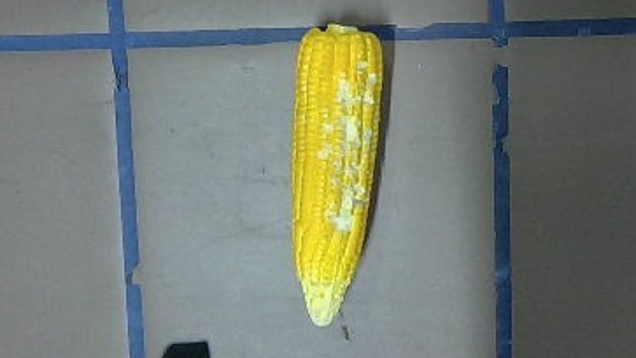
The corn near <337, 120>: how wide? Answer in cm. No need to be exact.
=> The corn near <337, 120> has a width of 5 cm.
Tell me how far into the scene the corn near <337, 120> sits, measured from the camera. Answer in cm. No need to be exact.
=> Relative to the camera, the corn near <337, 120> sits at a depth of 46 cm.
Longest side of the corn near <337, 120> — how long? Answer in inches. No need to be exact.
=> Tip to tip, the corn near <337, 120> measures about 7 in.
